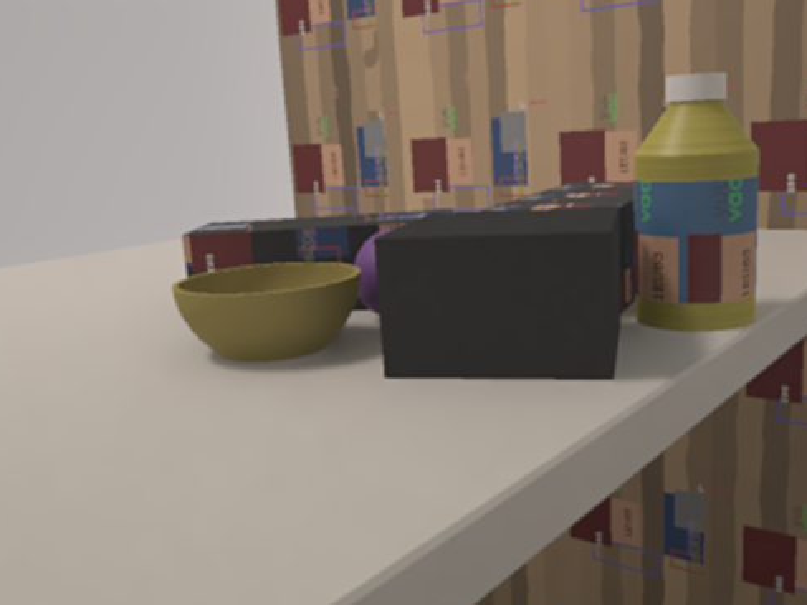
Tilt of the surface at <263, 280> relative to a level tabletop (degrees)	78°
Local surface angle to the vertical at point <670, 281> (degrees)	0°
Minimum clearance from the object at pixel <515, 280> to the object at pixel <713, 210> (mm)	11mm
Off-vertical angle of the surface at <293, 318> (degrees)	20°
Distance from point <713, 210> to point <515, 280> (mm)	129mm
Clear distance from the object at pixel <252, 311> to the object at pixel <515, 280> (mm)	29mm
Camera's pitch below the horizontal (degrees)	11°
